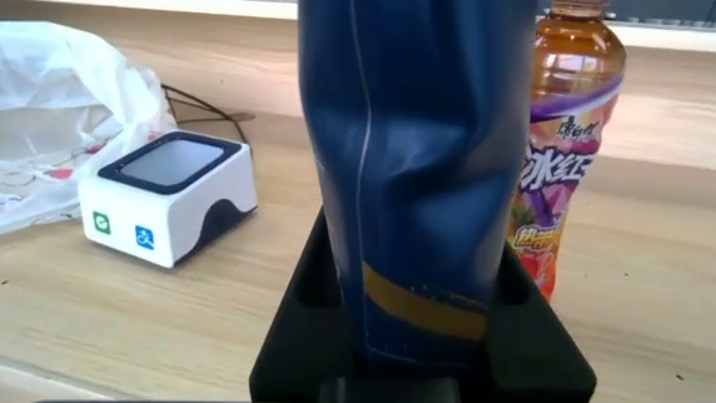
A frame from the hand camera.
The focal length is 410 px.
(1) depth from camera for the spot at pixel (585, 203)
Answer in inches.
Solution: 17 in
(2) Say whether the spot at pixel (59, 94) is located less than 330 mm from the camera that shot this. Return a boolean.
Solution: false
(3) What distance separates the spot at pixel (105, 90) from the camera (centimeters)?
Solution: 52 cm
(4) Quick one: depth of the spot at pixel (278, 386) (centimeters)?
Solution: 6 cm
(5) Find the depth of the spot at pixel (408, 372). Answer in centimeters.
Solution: 7 cm
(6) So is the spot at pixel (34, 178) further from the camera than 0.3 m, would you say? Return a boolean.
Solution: true
